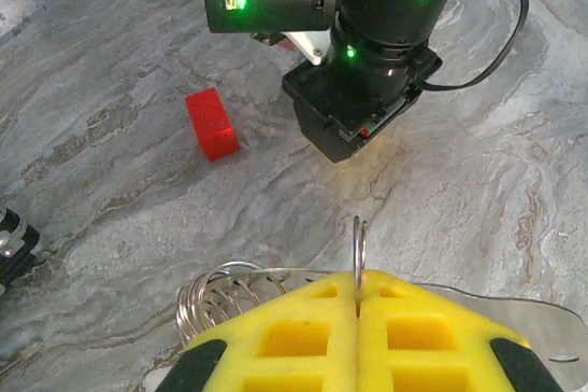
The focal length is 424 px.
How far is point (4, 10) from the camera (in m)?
0.536
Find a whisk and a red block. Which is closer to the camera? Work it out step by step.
Whisk: pixel (542, 331), depth ≈ 26.0 cm
Red block: pixel (210, 124), depth ≈ 36.0 cm
Compare the depths: 26.0 < 36.0
Closer: whisk
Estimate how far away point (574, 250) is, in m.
0.296
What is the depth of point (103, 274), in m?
0.310
